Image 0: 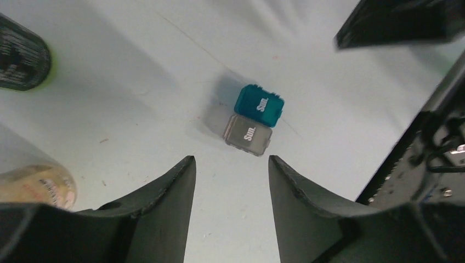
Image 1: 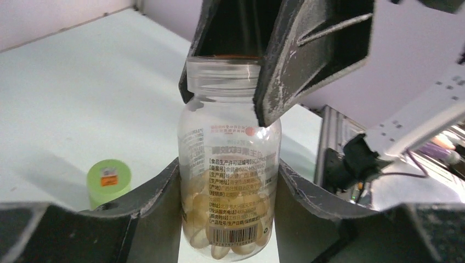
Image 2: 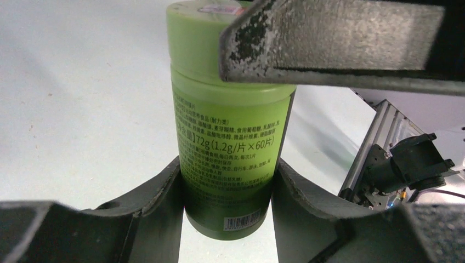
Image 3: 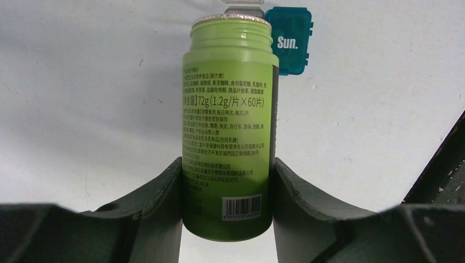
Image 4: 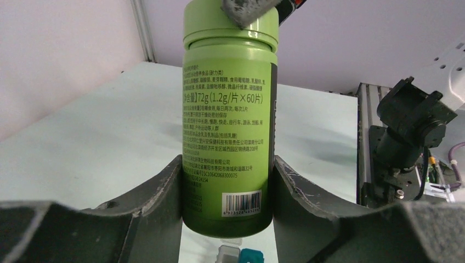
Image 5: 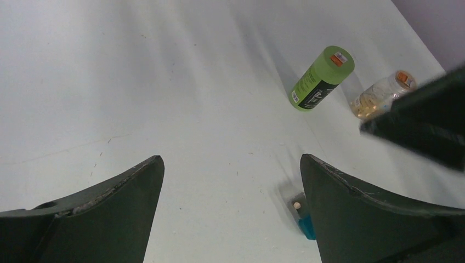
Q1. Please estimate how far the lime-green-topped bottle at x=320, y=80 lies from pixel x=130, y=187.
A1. 30.0 cm

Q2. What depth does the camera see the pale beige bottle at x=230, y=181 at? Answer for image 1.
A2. 10.3 cm

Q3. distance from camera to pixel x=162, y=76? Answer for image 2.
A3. 44.2 cm

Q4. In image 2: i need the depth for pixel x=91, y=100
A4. 36.8 cm

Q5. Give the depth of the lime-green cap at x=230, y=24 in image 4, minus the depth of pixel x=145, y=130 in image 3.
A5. -13.1 cm

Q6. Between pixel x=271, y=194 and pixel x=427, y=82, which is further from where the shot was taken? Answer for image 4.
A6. pixel x=427, y=82

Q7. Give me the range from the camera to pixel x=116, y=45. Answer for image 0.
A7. 20.3 cm

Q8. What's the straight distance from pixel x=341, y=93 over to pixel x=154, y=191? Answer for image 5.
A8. 41.4 cm

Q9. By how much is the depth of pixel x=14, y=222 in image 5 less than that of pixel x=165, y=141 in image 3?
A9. 18.2 cm

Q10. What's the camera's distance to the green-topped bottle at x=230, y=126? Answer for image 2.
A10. 8.6 cm

